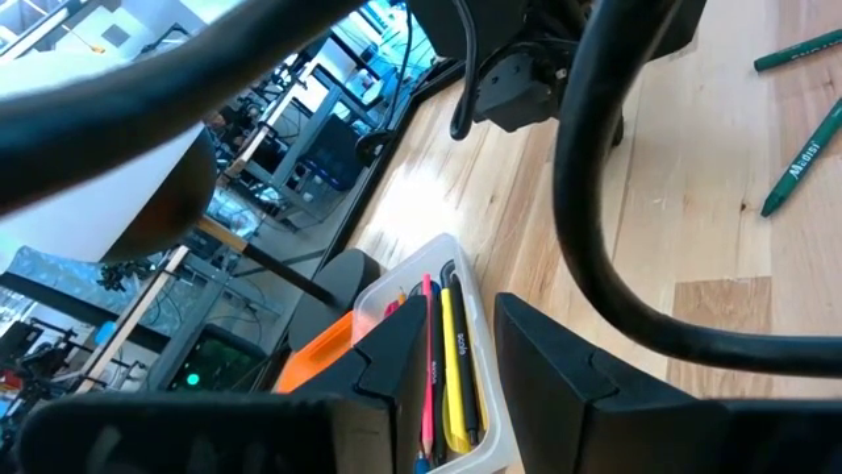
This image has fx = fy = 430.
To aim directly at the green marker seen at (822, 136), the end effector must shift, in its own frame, up.
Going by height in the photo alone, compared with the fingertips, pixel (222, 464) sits lower.
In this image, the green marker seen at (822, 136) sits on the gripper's right.
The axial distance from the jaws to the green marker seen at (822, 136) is 0.15 metres.
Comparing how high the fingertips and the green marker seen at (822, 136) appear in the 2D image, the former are lower.
